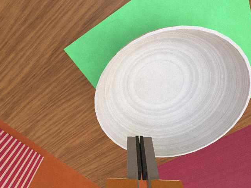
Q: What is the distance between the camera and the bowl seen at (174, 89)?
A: 0.275 m
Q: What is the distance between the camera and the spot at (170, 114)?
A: 0.289 m
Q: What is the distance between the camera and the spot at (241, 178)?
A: 0.529 m
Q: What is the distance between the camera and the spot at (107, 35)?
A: 0.231 m
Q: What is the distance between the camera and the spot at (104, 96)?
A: 0.229 m
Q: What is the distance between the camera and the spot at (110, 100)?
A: 0.247 m
